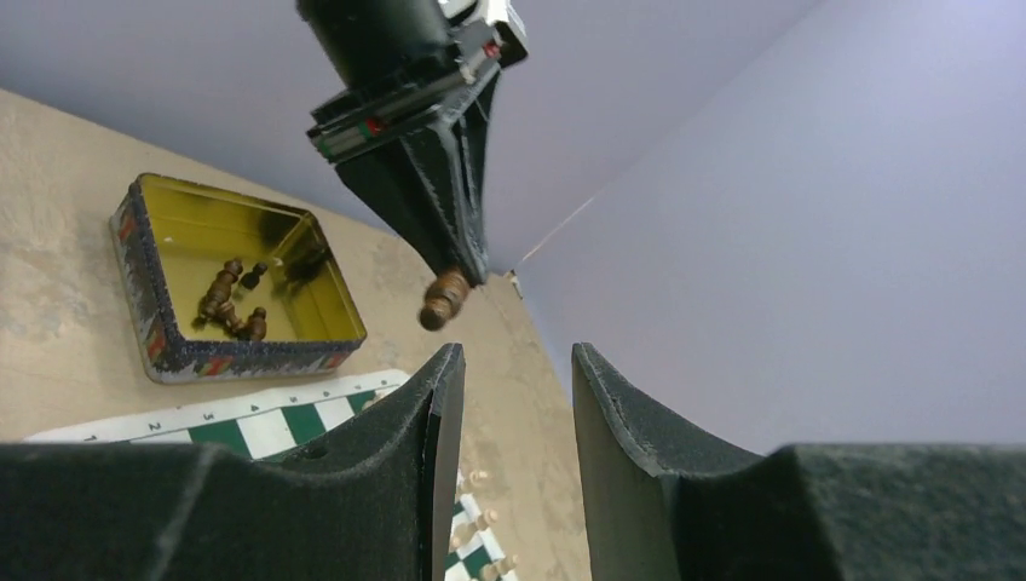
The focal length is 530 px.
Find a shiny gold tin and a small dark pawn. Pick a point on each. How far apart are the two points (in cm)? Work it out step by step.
Shiny gold tin: at (186, 226), depth ≈ 47.9 cm
Small dark pawn: at (251, 279), depth ≈ 49.1 cm
Difference across the image ≈ 7.1 cm
Depth difference = 49.1 - 47.9 = 1.2 cm
Total distance = √(difference across the image² + depth difference²) = √(7.1² + 1.2²) = 7.2 cm
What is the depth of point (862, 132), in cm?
67.9
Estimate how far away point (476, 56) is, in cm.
24.3
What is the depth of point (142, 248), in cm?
39.5
